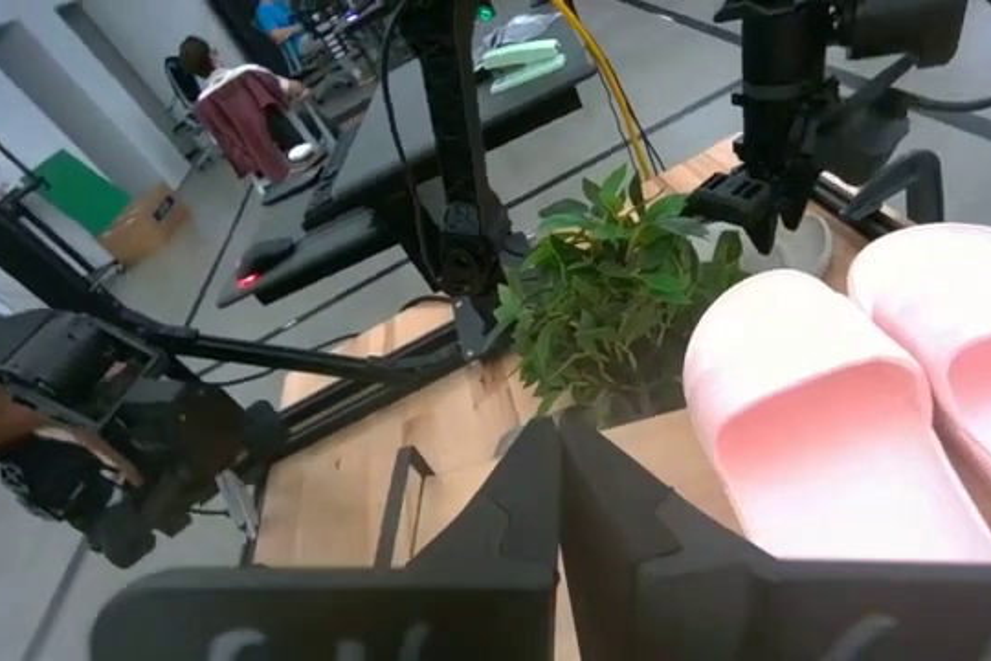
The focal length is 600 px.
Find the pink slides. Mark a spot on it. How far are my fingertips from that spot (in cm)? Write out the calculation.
Where the fingertips would meet: at (562, 436), depth ≈ 10.9 cm
Pink slides: at (821, 423), depth ≈ 25.7 cm
Forward = object depth - fingertip depth = 25.7 - 10.9 = 14.8 cm
Right of the fingertips ≈ 12.8 cm
Down from the fingertips ≈ 2.0 cm
Straight-line distance = √(forward² + right² + down²) = √(14.8² + 12.8² + 2.0²) = 19.7 cm
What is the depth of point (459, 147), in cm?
55.2
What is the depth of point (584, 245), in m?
0.452
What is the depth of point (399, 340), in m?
0.838
